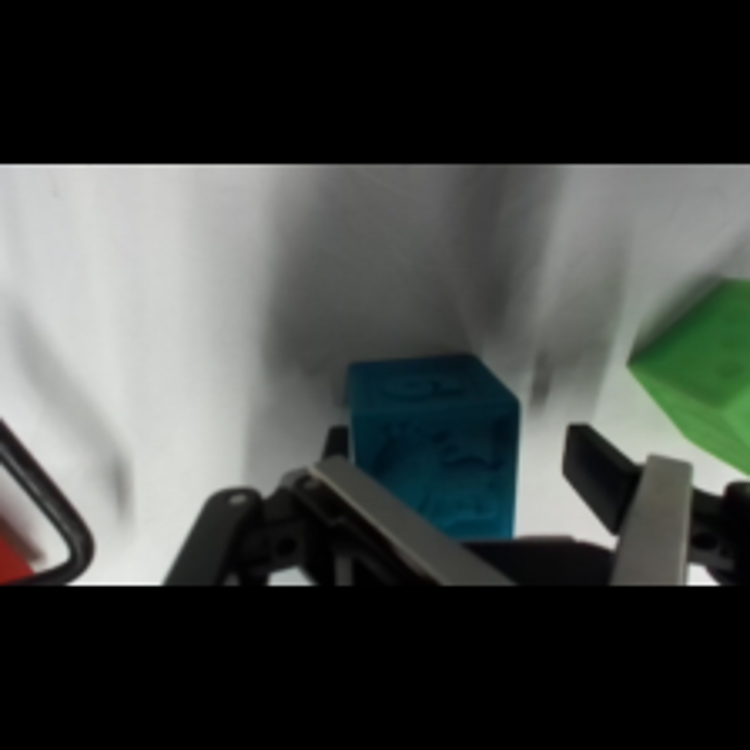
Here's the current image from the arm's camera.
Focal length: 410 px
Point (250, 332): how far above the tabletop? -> ~0.0 cm
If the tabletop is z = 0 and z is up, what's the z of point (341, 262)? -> ~0.0 cm
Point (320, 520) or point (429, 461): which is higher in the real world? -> point (320, 520)
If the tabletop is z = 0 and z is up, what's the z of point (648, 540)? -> ~10.3 cm
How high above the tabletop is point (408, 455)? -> ~4.9 cm
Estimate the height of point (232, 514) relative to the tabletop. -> ~8.3 cm
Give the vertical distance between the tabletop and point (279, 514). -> ~7.8 cm
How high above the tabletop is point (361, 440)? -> ~4.8 cm
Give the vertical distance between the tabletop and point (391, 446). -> ~4.9 cm
